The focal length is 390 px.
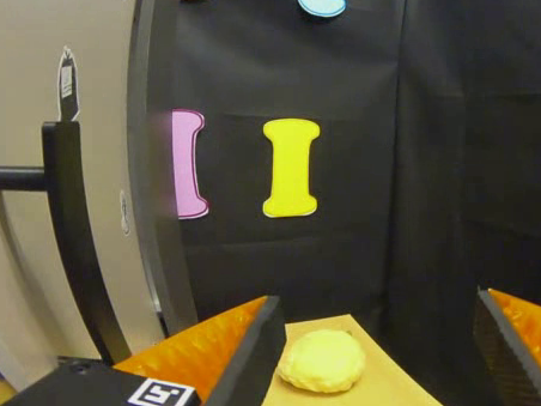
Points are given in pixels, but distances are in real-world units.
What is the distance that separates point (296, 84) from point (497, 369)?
89.0cm

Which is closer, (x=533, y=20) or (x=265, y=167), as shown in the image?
(x=533, y=20)

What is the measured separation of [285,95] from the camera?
0.901 metres

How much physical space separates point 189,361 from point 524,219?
0.691m

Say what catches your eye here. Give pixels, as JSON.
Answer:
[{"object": "cabinet door", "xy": [17, 80]}]

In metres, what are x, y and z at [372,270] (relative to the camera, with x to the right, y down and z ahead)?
(0.288, 0.231, 1.094)

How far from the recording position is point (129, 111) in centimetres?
35.9

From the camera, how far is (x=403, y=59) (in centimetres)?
91.6

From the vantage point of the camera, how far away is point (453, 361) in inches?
32.98

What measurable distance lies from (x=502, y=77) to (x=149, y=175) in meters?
0.660

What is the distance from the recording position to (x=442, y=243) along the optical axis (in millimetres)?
851

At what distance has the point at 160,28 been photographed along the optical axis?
16.11 inches

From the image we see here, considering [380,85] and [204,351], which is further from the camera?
[380,85]

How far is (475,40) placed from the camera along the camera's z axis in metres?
0.656

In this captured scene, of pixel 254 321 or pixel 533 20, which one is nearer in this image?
pixel 254 321

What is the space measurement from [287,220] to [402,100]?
1.561 feet

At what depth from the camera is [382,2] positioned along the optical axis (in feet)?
2.899

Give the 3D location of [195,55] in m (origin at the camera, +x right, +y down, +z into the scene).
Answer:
(-0.189, -0.371, 0.824)
